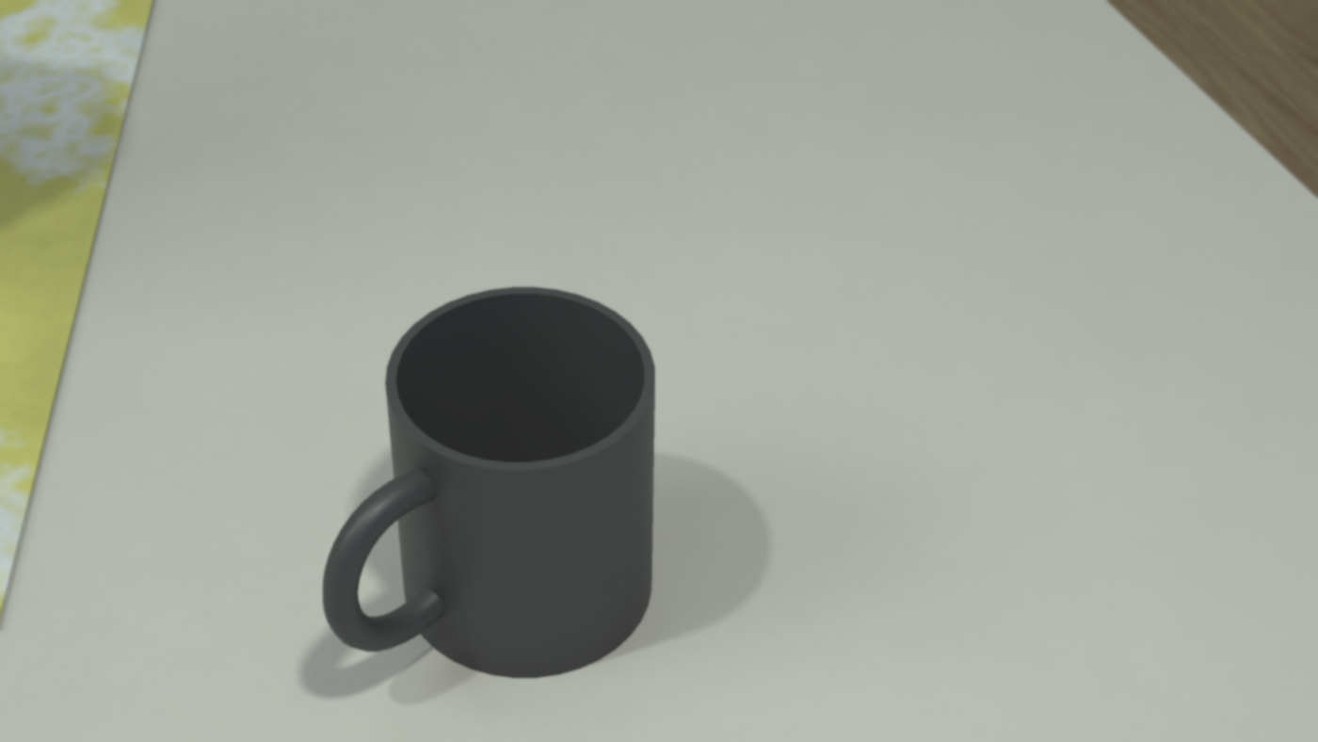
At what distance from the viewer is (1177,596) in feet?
2.326

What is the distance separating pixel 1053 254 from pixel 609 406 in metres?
0.210

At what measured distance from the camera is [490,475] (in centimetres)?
62.6

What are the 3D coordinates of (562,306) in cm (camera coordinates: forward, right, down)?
(67.8, -2.8, -1.9)

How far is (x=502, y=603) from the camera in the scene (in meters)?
0.660

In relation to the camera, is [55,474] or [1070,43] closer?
[55,474]

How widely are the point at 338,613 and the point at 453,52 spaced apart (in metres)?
0.334

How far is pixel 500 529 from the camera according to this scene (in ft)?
2.099

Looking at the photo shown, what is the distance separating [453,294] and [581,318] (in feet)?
0.453

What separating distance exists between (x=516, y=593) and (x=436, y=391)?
6.8cm

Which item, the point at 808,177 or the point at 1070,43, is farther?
the point at 1070,43

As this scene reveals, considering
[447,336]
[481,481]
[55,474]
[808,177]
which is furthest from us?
[808,177]

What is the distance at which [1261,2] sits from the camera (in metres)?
2.348

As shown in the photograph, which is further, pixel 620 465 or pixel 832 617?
pixel 832 617

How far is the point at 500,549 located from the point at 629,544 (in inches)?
1.62

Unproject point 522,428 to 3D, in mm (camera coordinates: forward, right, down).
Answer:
(713, -41, 18)

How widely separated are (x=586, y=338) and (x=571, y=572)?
7.1cm

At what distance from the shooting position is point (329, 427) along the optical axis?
758 mm

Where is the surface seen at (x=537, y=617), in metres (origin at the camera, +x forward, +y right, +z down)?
(0.664, -0.034, 0.070)

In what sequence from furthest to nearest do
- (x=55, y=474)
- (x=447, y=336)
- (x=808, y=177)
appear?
1. (x=808, y=177)
2. (x=55, y=474)
3. (x=447, y=336)

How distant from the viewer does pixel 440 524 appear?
648mm

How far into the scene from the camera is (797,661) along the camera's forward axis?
2.258 feet

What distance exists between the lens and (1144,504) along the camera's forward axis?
737mm
